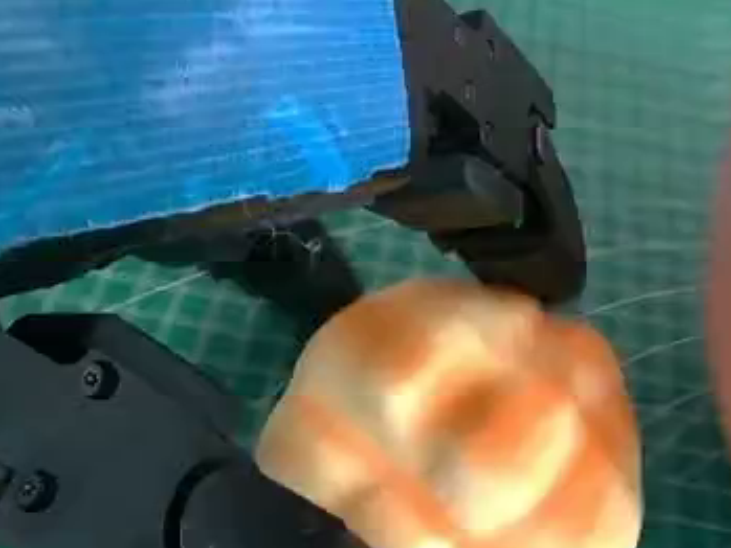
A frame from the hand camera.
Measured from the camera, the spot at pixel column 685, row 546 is 17.5 cm away.
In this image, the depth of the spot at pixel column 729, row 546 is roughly 17.6 cm.
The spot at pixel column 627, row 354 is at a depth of 20.9 cm.
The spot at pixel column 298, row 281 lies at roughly 20.7 cm from the camera.
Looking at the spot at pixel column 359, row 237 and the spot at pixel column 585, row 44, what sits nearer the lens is the spot at pixel column 359, row 237.
